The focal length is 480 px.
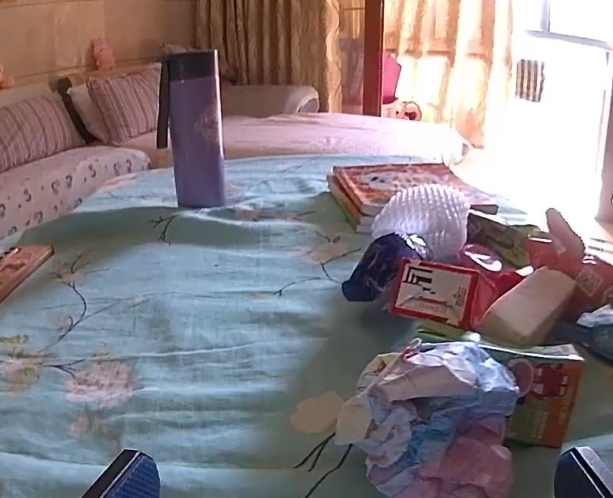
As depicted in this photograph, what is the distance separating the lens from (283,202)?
56.6cm

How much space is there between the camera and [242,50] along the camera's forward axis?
2781 mm

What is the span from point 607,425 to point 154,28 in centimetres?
308.3

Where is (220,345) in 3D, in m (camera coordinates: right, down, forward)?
(-0.057, 0.063, 0.310)

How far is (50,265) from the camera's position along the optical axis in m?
0.46

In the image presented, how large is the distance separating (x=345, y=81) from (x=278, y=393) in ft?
9.02

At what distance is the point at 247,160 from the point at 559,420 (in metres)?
0.70

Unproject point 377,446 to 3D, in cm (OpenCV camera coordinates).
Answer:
(2.6, 7.3, 16.6)

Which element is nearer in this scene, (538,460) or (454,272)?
(538,460)

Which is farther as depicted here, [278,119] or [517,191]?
[517,191]

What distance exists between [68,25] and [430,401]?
276.3 cm

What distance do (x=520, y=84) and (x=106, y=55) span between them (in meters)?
2.87

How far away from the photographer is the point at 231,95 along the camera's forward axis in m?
2.63

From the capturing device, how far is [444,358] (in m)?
0.17

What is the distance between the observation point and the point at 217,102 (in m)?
0.54

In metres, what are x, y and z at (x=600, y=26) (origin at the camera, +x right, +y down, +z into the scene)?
(2.064, -1.724, 2.760)

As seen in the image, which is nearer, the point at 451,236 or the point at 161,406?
the point at 161,406

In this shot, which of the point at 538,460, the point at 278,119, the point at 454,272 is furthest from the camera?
the point at 278,119

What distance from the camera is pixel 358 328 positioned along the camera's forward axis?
324 mm

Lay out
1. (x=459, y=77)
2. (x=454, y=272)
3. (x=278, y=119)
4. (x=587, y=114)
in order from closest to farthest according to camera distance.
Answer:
(x=454, y=272) → (x=278, y=119) → (x=587, y=114) → (x=459, y=77)

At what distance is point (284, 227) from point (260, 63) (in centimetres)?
251.5

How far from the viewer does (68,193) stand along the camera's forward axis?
1515 mm

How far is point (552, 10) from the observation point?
9.755 ft
